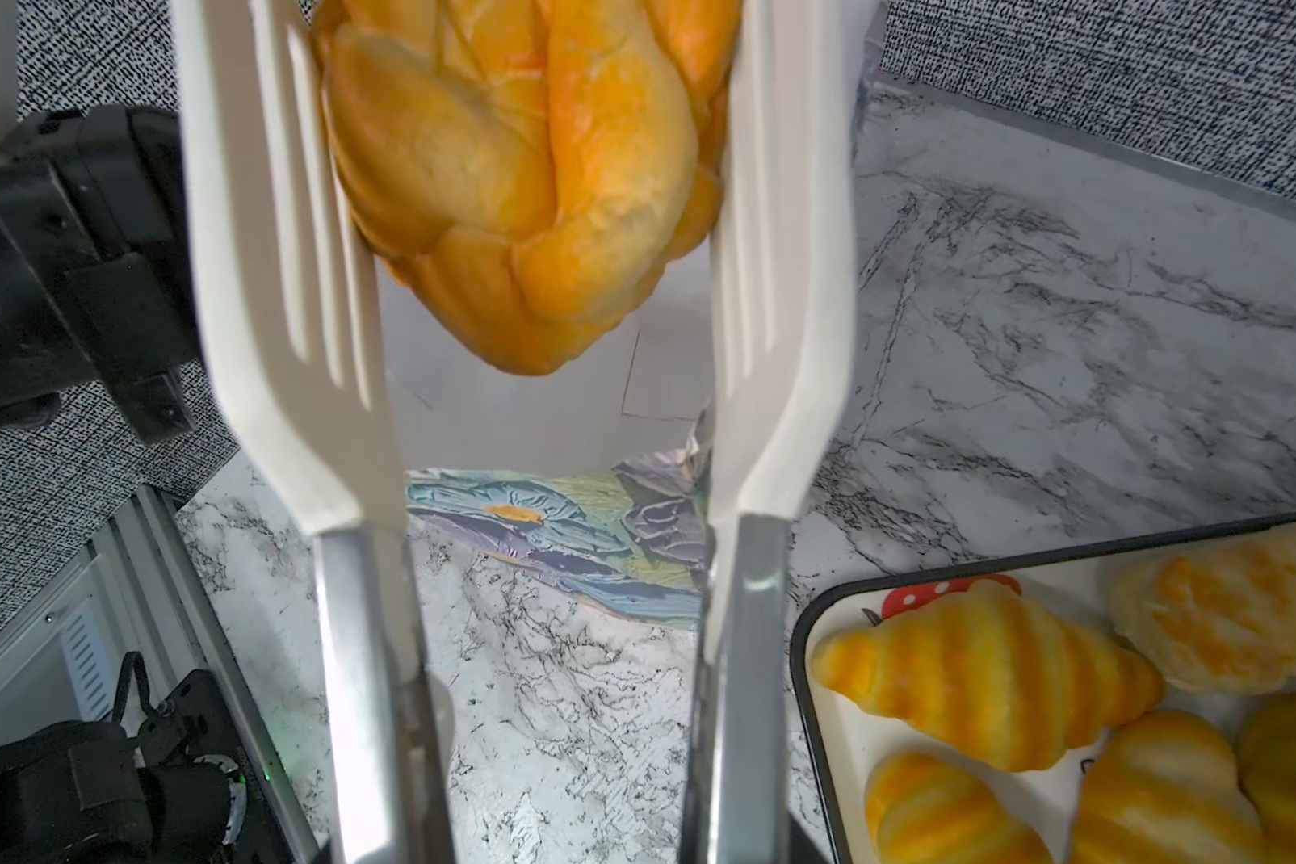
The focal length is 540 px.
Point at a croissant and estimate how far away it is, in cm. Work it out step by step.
Pixel: (997, 677)
Opposite edges: (956, 749), (1022, 597)
Size in pixels = sqrt((1022 - 956)**2 + (749 - 597)**2) = 166 px
Actual size ~ 7.7 cm
Distance from the camera = focal length * actual size / size in pixels = 540 * 7.7 / 166 = 25.0 cm
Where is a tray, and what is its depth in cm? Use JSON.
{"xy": [852, 738], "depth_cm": 29.8}
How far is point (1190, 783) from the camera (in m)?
0.236
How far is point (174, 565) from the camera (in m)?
0.499
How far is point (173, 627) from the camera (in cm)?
47.2
